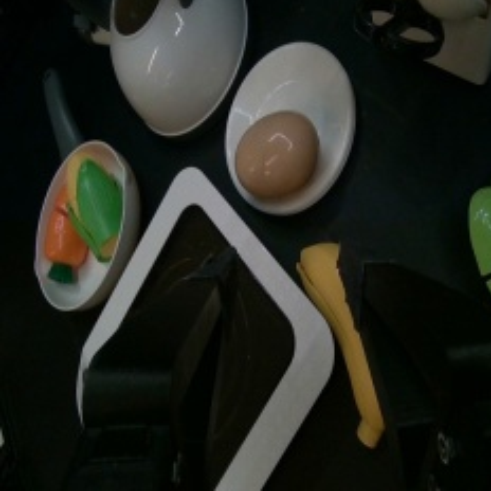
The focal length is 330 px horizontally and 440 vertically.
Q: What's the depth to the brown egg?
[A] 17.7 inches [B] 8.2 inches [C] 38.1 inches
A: [B]
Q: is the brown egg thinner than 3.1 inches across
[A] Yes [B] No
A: [A]
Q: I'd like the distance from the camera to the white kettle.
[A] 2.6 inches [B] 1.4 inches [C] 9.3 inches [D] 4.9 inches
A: [C]
